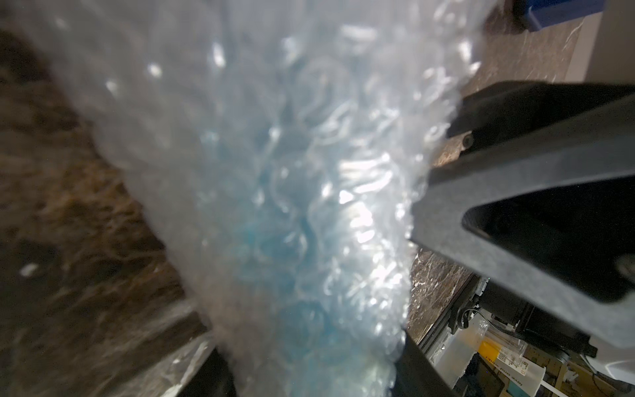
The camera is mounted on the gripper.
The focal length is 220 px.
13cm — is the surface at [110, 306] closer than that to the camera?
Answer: yep
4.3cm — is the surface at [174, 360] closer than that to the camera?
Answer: nope
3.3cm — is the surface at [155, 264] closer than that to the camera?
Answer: nope
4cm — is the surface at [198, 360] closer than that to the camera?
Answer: nope
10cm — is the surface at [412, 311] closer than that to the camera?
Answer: nope
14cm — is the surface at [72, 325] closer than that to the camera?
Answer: yep
